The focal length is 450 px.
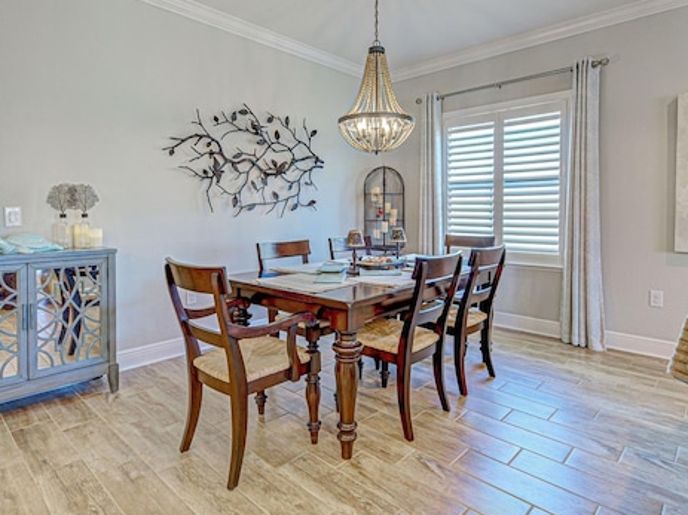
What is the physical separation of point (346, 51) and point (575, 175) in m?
2.38

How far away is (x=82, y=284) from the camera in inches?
103

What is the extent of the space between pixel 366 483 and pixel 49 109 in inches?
111

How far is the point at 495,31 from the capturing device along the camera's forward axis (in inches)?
150

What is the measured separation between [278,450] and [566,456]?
134cm

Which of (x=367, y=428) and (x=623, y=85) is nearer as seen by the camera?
(x=367, y=428)

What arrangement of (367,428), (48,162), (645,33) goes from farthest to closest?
(645,33) > (48,162) > (367,428)

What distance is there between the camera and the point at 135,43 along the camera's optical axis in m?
3.13

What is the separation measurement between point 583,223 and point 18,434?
156 inches

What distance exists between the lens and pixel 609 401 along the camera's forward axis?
2625 millimetres

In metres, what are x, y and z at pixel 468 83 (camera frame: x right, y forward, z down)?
(1.21, 4.29, -1.69)

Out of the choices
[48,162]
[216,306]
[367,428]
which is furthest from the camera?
[48,162]

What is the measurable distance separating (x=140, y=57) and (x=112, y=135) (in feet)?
2.02

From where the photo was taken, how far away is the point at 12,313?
93.4 inches

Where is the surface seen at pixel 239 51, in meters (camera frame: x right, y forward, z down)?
(-0.86, 3.72, -1.72)

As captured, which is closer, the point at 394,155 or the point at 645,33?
the point at 645,33

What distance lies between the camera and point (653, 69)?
3290 mm

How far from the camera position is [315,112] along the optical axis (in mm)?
4360

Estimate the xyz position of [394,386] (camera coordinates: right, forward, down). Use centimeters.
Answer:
(33, 290, 84)

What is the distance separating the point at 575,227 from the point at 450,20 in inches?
77.3

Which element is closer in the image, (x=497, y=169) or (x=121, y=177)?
(x=121, y=177)

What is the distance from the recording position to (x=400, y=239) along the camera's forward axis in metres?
2.87

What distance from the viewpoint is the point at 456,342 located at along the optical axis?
2.59 m
